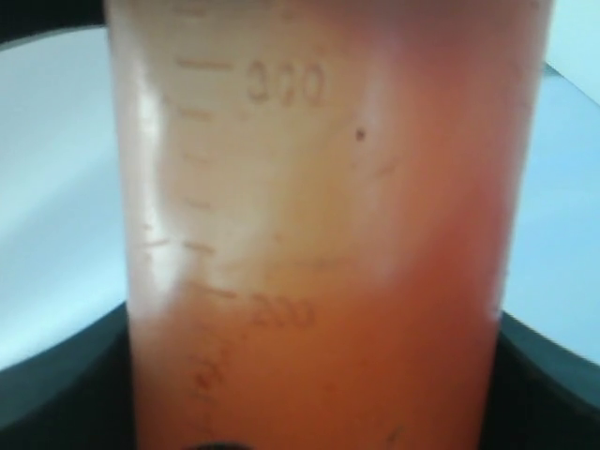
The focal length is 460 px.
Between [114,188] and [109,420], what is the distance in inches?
15.55

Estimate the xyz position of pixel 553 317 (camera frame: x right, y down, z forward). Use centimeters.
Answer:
(27.8, 12.3, 50.7)

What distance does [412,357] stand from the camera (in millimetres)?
72

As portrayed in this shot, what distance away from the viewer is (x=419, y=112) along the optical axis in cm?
6.1

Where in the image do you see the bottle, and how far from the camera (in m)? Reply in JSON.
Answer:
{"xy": [319, 235], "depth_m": 0.064}

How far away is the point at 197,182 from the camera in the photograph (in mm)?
65

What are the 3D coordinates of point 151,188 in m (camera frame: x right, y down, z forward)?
(-0.022, -0.002, 0.070)

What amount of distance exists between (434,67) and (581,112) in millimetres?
548

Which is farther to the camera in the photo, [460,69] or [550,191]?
[550,191]

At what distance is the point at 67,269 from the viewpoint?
45.6cm

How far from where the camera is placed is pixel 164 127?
0.065 m

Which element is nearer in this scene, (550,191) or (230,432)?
(230,432)

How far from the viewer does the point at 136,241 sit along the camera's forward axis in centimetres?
7.5

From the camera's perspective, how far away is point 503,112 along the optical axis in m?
0.067

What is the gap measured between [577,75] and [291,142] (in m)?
0.510

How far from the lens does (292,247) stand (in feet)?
0.211

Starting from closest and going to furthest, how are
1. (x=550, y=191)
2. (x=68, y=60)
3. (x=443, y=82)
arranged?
1. (x=443, y=82)
2. (x=68, y=60)
3. (x=550, y=191)
